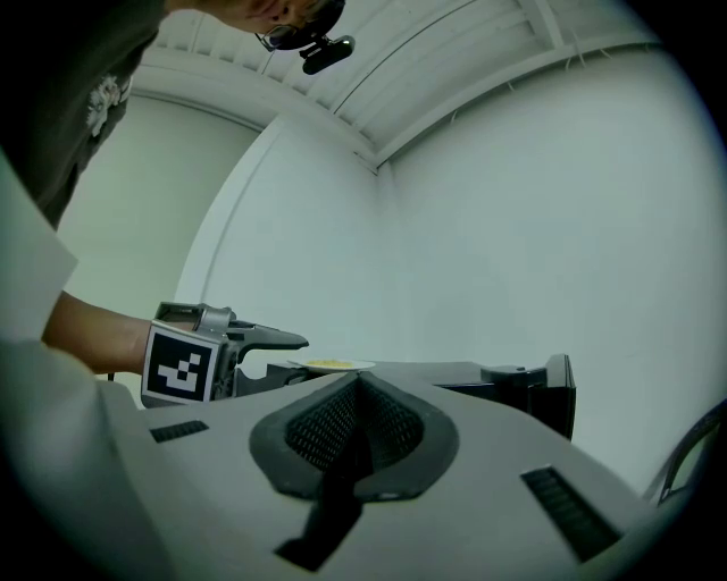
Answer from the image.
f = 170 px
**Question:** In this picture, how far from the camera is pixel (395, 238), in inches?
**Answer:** ~44.9 in.

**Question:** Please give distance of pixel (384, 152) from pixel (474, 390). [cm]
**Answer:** ~180.9 cm.

